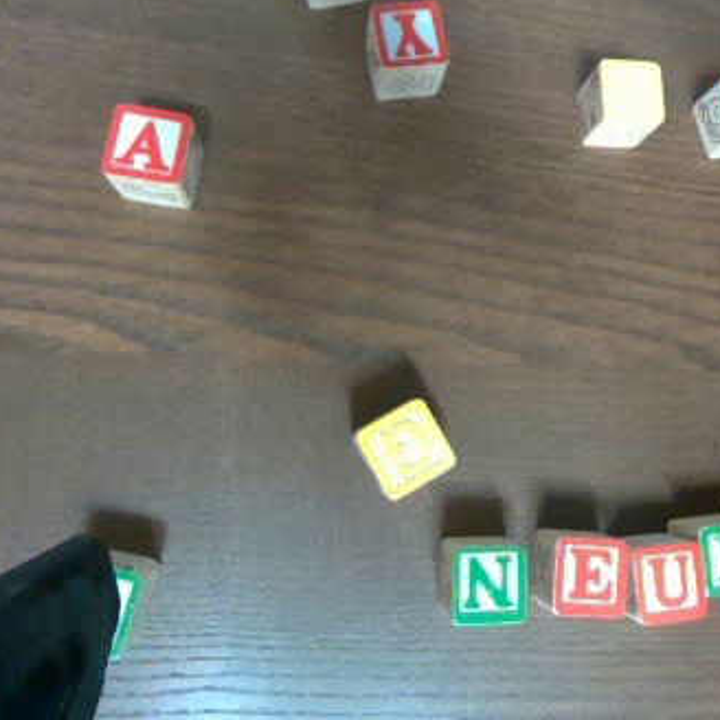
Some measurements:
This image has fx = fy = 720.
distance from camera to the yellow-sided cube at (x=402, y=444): 27.8 cm
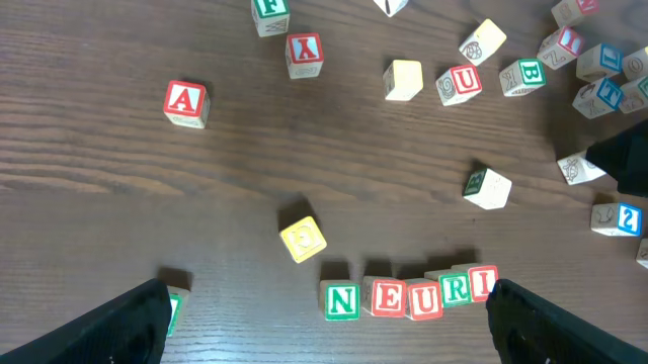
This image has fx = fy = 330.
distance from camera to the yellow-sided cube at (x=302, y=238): 27.9 cm
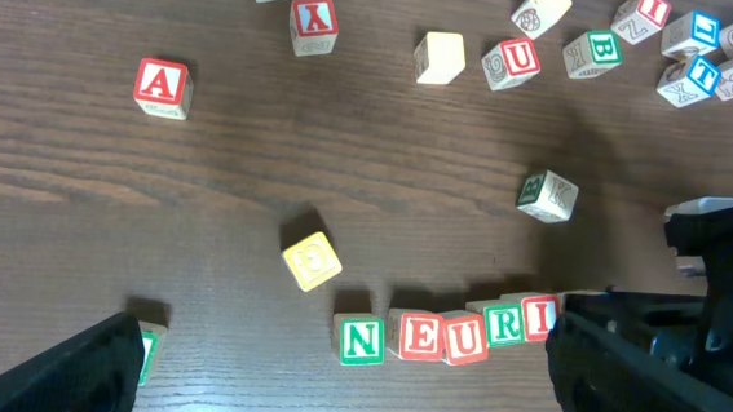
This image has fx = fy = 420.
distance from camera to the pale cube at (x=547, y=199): 31.8 cm
